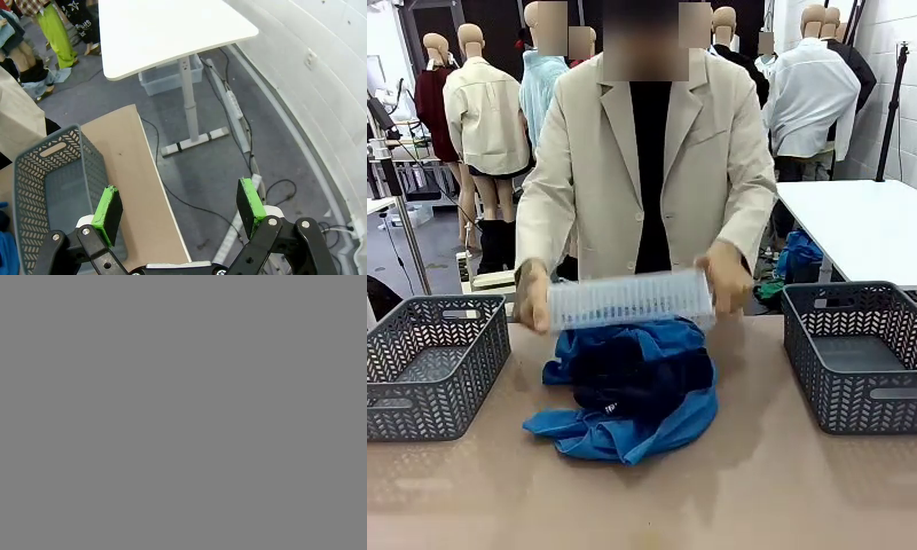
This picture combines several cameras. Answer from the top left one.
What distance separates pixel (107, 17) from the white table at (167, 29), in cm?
About 44.7 cm

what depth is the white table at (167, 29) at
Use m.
About 0.812 m

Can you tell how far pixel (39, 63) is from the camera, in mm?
About 1721 mm

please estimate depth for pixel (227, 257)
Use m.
About 1.092 m

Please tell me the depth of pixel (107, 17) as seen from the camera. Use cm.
About 97.4 cm

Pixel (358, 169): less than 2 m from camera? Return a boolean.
True

